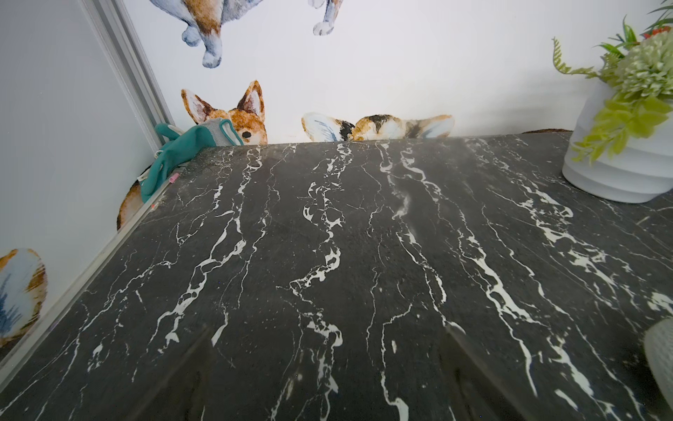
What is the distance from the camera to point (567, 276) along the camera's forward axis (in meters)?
0.22

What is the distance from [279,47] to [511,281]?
1.428ft

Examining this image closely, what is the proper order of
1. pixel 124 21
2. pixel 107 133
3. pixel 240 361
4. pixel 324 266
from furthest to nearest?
pixel 124 21, pixel 107 133, pixel 324 266, pixel 240 361

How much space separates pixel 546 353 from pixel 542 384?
24 millimetres

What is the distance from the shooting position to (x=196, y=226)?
0.28 meters

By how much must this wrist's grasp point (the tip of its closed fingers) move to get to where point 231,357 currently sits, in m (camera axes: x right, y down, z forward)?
(-0.074, 0.058, 0.083)

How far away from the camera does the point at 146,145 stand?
0.40m

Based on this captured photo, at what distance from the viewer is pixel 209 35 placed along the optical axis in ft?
1.24

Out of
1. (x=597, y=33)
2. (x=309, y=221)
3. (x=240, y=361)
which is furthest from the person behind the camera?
(x=597, y=33)

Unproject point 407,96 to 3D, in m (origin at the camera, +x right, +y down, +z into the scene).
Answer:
(0.145, -0.188, 0.437)

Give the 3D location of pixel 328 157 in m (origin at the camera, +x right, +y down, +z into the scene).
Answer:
(-0.001, -0.075, 0.397)

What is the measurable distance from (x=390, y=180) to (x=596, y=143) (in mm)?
223

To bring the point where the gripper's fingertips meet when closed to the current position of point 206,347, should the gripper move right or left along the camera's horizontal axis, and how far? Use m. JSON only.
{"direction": "left", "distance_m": 0.046}

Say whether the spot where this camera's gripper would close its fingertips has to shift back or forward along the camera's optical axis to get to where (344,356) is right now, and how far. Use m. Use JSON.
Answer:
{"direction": "forward", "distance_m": 0.080}

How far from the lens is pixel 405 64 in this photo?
0.41 m

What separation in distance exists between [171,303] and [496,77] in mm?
572

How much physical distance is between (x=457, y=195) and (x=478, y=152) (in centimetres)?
13.6

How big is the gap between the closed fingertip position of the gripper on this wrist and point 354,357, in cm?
9.9

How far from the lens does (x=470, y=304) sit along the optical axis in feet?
0.66

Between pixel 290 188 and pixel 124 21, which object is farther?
pixel 124 21

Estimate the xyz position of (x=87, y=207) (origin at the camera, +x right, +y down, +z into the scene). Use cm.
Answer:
(-30.8, 0.3, 30.0)

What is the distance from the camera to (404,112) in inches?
17.83

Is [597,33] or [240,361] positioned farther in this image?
[597,33]

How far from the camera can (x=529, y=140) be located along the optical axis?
16.42 inches

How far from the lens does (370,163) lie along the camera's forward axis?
37.7 centimetres

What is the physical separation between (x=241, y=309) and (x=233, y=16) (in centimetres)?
40.1

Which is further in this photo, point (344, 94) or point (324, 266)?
point (344, 94)
